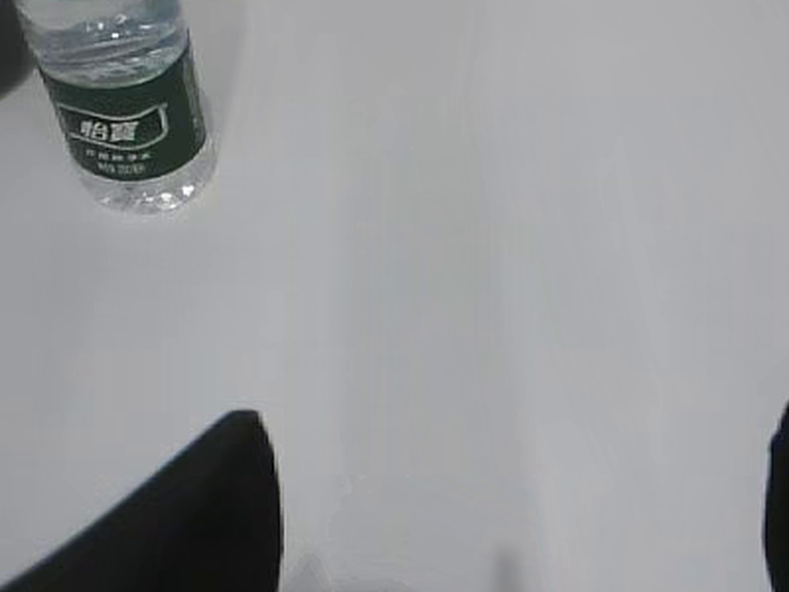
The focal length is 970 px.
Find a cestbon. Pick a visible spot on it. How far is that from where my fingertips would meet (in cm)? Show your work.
Where the fingertips would meet: at (531, 485), depth ≈ 12.1 cm
Cestbon: at (107, 34), depth ≈ 34.6 cm
Forward = object depth - fingertip depth = 34.6 - 12.1 = 22.5 cm
Right of the fingertips ≈ -15.3 cm
Down from the fingertips ≈ -11.3 cm
Distance = √(forward² + right² + down²) = √(22.5² + (-15.3)² + (-11.3)²) = 29.5 cm
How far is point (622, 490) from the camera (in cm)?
35.2
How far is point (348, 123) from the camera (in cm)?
46.8
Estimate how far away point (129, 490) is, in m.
0.338
